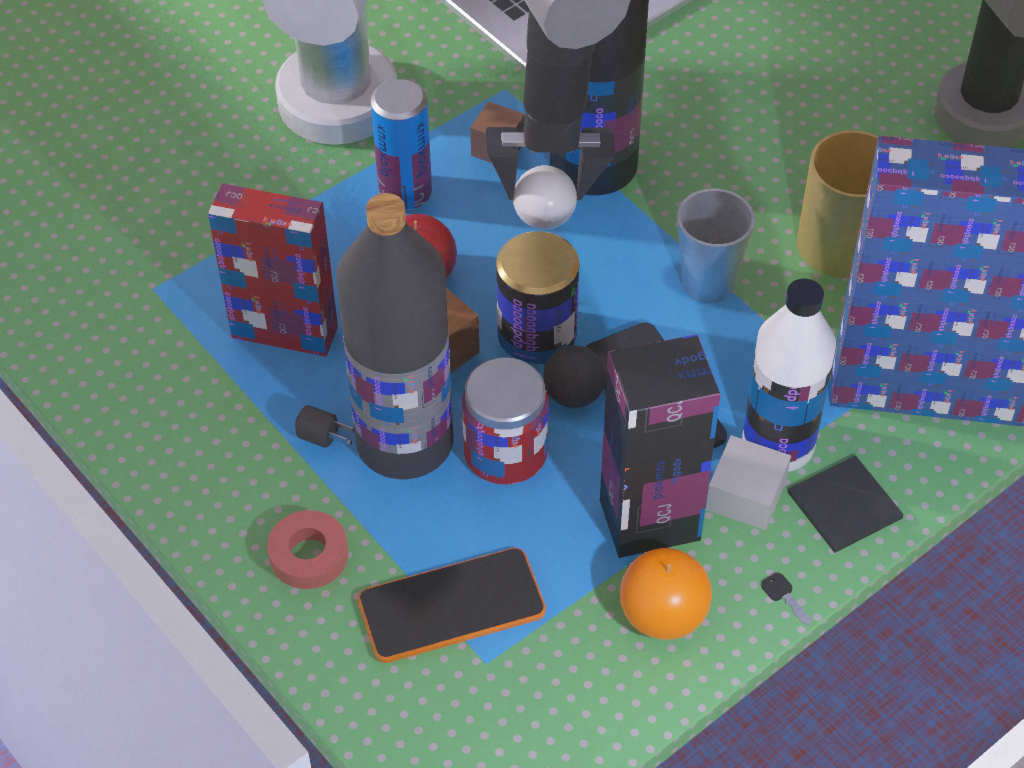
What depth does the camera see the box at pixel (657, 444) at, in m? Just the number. 1.58
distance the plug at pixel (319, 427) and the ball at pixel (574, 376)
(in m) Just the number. 0.23
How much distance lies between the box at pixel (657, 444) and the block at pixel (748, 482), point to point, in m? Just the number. 0.16
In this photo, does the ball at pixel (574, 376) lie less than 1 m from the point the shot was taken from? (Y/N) N
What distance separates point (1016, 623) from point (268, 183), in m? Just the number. 1.12
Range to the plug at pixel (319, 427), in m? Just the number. 1.75
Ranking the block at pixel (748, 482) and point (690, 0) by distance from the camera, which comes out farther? point (690, 0)
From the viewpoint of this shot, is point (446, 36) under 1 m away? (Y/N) N
